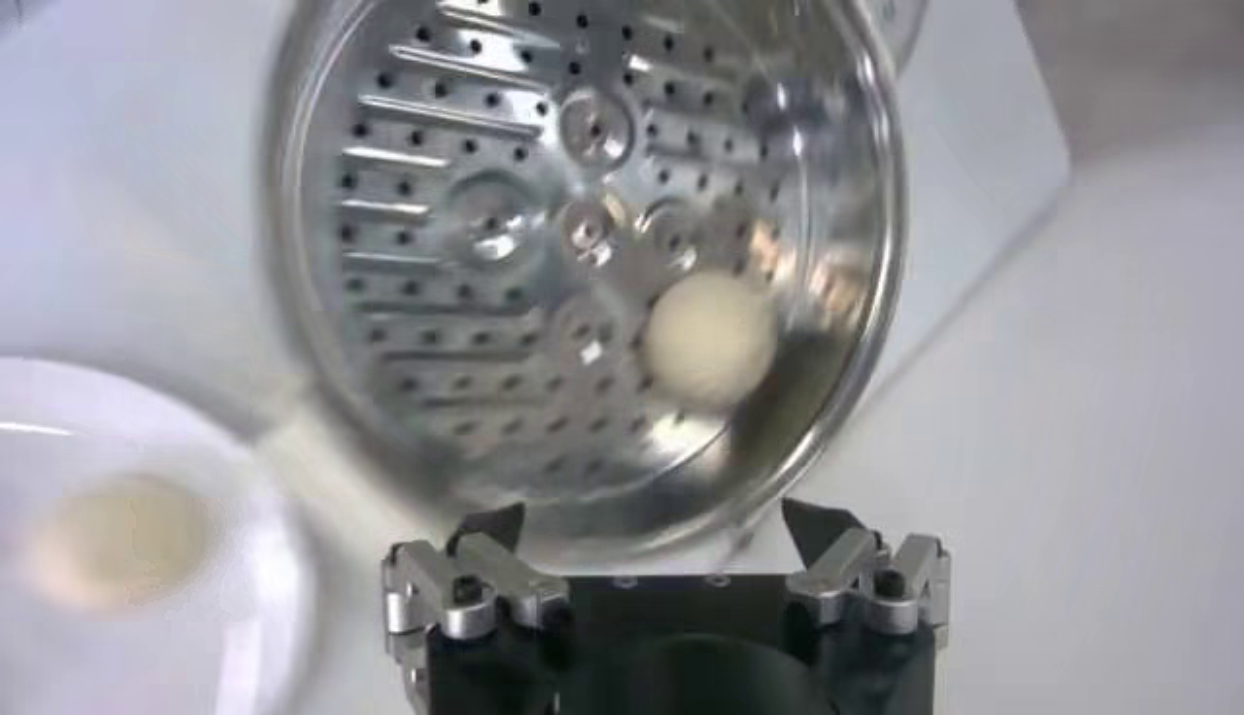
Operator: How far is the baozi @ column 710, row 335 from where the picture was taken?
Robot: Its depth is about 33.3 cm.
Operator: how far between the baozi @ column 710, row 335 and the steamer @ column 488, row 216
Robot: roughly 12.6 cm
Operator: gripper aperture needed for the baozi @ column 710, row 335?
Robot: About 7.0 cm.
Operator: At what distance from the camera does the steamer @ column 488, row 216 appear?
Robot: Close to 31.4 cm.
